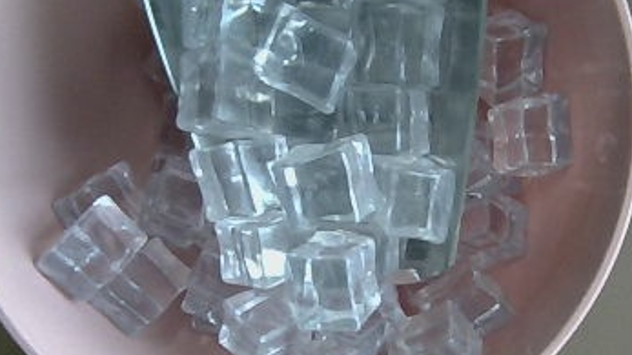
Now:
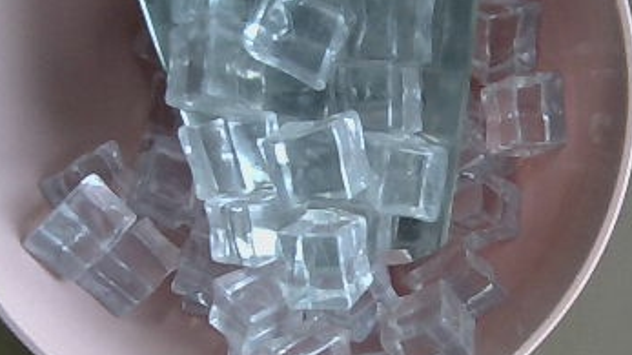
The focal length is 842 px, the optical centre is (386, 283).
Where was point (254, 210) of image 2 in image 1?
[263, 232]
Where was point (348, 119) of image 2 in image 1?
[357, 143]
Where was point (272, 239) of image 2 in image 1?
[281, 260]
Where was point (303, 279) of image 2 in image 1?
[312, 300]
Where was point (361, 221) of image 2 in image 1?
[369, 243]
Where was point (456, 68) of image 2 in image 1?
[463, 90]
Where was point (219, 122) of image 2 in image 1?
[229, 146]
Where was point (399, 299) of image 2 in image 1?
[407, 319]
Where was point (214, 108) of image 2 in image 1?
[224, 131]
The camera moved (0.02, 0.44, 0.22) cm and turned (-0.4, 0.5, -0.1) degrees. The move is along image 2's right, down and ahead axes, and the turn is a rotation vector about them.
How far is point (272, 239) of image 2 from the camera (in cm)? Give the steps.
Same point in image 1: (281, 260)
Lens distortion: small
Corrected for the turn = (281, 260) rotated by (0.4, -0.5, 0.1) degrees = (274, 254)
Disparity in y = 254 - 239 = 15 px
Pixels from centre = 254 - 283 = -29 px
Depth = (focal length * move down - pixels from centre * move ahead) / disparity = (842 * 0.44 - (-29) * 0.22) / 15 = (370.48 - (-6.38)) / 15 = 376.86 / 15 = 25.1 cm
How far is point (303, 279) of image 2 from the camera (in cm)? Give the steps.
Same point in image 1: (312, 300)
Lens distortion: small
Corrected for the turn = (312, 300) rotated by (0.4, -0.5, 0.1) degrees = (305, 294)
Disparity in y = 294 - 279 = 15 px
Pixels from centre = 294 - 283 = 11 px
Depth = (focal length * move down - pixels from centre * move ahead) / disparity = (842 * 0.44 - 11 * 0.22) / 15 = (370.48 - 2.42) / 15 = 368.06 / 15 = 24.5 cm
